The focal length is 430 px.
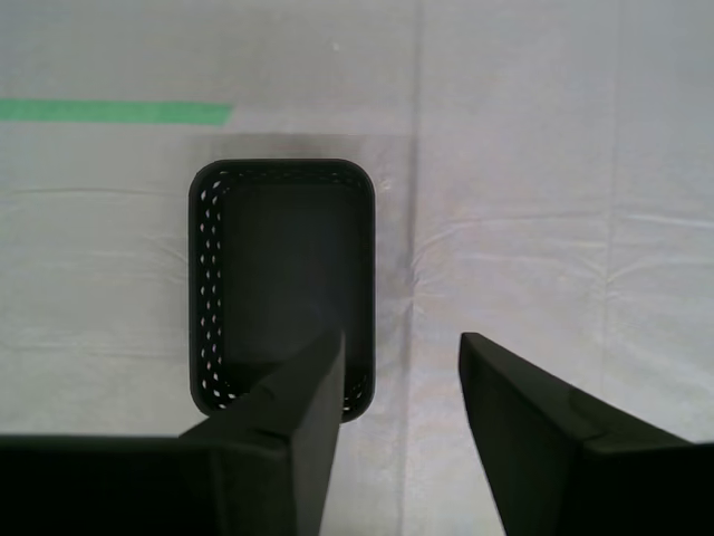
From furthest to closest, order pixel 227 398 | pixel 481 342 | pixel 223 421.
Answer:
pixel 227 398 → pixel 481 342 → pixel 223 421

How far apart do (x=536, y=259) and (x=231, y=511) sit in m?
0.367

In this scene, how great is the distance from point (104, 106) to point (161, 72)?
58 mm

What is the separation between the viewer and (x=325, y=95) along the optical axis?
36.8 cm

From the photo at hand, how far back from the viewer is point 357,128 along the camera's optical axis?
36.8 centimetres

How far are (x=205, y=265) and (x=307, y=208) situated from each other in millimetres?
96

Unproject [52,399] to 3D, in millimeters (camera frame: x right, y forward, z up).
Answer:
(-277, 381, -114)

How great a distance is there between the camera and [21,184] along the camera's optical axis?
0.375 meters

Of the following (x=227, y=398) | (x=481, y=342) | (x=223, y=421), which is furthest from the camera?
(x=227, y=398)

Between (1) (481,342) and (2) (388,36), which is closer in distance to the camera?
(1) (481,342)

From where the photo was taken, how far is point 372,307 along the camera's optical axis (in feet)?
1.129

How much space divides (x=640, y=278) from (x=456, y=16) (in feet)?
0.896

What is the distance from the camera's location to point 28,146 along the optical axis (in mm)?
374

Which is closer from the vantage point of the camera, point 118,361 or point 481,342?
point 481,342

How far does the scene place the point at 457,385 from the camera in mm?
374

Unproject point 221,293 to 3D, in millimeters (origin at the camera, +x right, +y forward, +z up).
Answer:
(-122, 369, -19)

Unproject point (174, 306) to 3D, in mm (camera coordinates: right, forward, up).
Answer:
(-166, 376, -31)

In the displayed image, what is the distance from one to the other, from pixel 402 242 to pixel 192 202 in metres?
0.169

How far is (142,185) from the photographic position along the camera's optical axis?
1.224 ft

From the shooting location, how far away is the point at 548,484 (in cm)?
6.6

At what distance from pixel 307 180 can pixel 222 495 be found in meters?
0.334

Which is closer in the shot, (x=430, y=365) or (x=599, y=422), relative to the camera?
(x=599, y=422)

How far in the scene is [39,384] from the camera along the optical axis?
14.98 inches
